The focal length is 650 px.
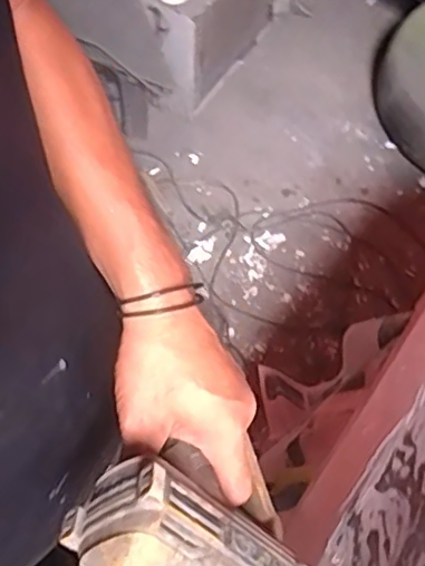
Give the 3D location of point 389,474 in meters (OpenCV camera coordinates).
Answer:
(0.171, 0.185, 0.642)

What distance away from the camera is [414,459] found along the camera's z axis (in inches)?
24.82

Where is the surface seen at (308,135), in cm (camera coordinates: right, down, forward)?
(27.6, -42.7, 187.7)

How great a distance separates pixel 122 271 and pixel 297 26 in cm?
185.5

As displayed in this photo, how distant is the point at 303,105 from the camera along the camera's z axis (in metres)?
1.926

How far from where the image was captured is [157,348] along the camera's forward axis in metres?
0.402

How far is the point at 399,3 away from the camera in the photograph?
196.4 centimetres

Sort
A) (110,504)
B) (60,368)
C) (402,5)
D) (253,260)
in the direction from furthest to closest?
(402,5) → (253,260) → (60,368) → (110,504)

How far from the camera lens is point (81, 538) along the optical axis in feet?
1.179

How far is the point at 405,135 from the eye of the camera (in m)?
1.789

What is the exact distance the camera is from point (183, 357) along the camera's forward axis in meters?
0.405

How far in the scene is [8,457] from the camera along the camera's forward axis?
368 mm

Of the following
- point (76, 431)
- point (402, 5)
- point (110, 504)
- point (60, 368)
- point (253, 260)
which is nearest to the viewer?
point (110, 504)

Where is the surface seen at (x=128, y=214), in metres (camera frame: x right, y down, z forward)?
(-0.053, -0.043, 0.408)

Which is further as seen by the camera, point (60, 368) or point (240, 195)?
point (240, 195)

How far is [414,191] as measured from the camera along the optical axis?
5.898 ft

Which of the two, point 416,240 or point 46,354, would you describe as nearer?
point 46,354

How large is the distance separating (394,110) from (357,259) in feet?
1.501

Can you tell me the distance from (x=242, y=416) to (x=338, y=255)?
1.328 metres

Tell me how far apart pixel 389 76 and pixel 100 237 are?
1594 millimetres

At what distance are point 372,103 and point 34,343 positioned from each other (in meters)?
1.761

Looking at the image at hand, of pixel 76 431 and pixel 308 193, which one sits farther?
pixel 308 193

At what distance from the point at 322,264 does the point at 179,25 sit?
69.4 centimetres
